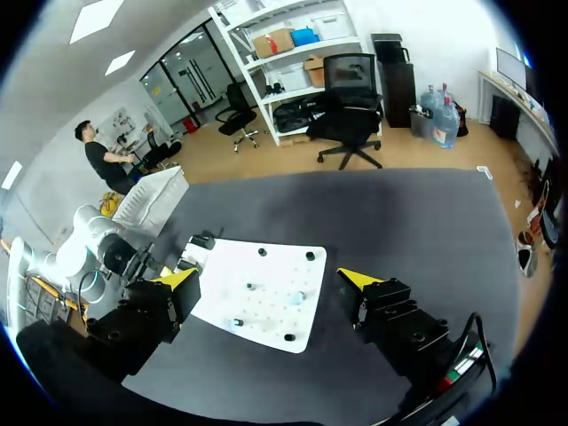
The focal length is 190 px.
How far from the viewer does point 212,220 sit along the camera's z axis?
1.398 feet

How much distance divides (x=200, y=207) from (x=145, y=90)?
5340 mm

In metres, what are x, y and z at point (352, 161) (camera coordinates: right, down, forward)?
(0.667, -0.386, 1.457)

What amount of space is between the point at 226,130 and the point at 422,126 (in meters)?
2.183

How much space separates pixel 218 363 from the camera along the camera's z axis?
201 millimetres

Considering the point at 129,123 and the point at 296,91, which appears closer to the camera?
the point at 296,91

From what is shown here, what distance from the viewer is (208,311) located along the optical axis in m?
0.264

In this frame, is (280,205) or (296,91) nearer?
(280,205)

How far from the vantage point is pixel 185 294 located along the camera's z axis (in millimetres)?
82

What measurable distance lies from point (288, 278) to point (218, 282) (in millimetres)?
125

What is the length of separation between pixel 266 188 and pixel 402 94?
1841 mm

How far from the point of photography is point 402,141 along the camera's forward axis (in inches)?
54.93

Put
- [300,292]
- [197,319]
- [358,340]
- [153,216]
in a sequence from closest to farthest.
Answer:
[358,340] < [300,292] < [197,319] < [153,216]

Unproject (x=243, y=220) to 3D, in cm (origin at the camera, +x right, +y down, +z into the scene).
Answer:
(-6.2, 2.8, 38.5)

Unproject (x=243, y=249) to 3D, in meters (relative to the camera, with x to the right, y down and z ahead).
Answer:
(-0.053, 0.076, 0.325)

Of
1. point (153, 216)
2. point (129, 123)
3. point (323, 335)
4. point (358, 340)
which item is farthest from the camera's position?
point (129, 123)

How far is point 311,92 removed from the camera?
57.98 inches

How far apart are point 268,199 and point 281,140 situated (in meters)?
1.849

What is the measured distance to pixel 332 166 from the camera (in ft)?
5.048

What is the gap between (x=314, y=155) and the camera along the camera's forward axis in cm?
173.1

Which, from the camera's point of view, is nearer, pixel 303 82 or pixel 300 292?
pixel 300 292

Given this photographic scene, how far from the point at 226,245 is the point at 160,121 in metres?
5.274

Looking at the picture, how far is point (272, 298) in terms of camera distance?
0.812 ft
